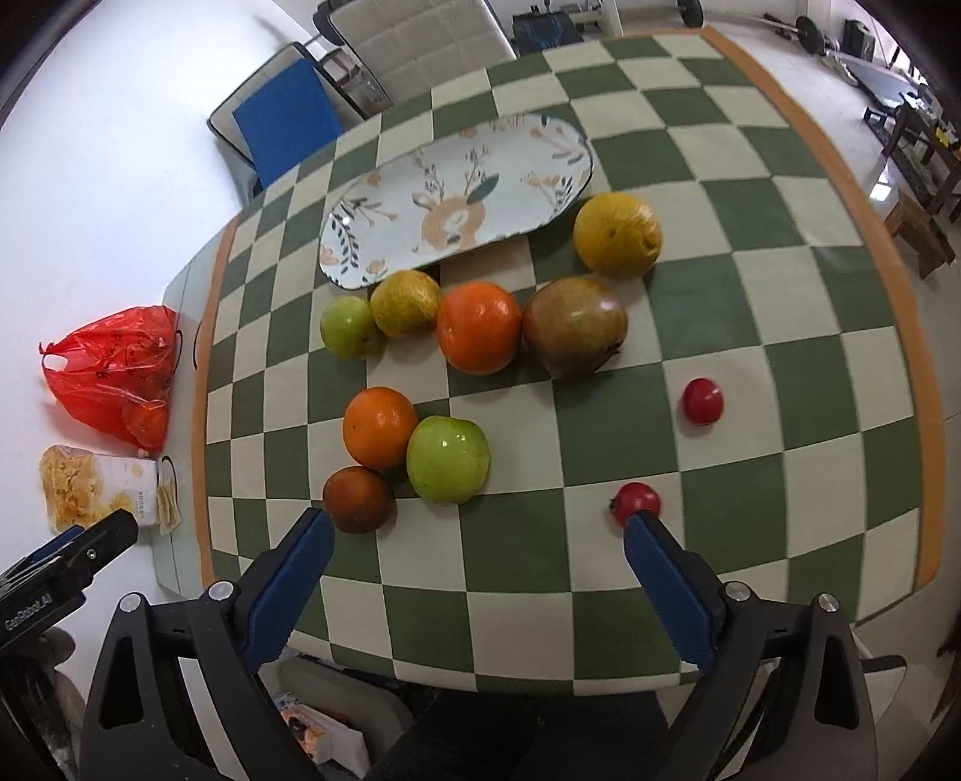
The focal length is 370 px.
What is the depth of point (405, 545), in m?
0.270
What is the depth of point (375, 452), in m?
0.245
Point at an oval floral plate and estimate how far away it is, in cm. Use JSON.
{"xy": [456, 199], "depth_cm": 29.2}
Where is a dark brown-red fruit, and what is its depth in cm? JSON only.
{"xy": [358, 500], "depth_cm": 24.6}
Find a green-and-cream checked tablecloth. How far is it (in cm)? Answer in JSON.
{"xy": [750, 288], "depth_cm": 19.6}
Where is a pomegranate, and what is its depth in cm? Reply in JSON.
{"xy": [573, 327], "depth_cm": 19.0}
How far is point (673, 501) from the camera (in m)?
0.203
